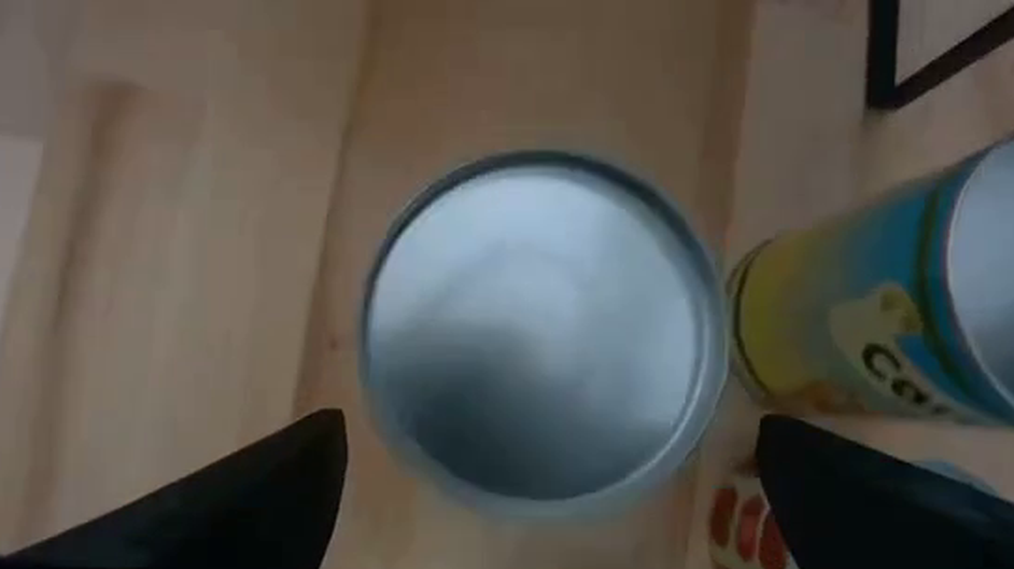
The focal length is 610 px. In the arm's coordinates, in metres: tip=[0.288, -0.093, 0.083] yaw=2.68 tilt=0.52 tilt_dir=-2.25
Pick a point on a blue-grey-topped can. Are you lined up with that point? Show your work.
Blue-grey-topped can: pixel (546, 316)
Where the gripper would land: (556, 446)
Gap right in the picture ~ -0.003 m
Gap up in the picture ~ 0.025 m
Picture right, in the arm's axes = (cos(yaw), sin(yaw)) = (cos(2.68), sin(2.68)) = (-0.895, 0.445)
Picture up, in the arm's axes = (-sin(yaw), cos(yaw)) = (-0.445, -0.895)
Move = gap right * picture right + gap up * picture up = -0.003 * (-0.895, 0.445) + 0.025 * (-0.445, -0.895) = (-0.008, -0.024) m
New position = tip + move = (0.288, -0.093) + (-0.008, -0.024) = (0.280, -0.117) m
Length of the move = sqrt((-0.008)**2 + (-0.024)**2) = 0.025 m
Lined up (within 0.02 m)? 0.025 >= 0.02, so no
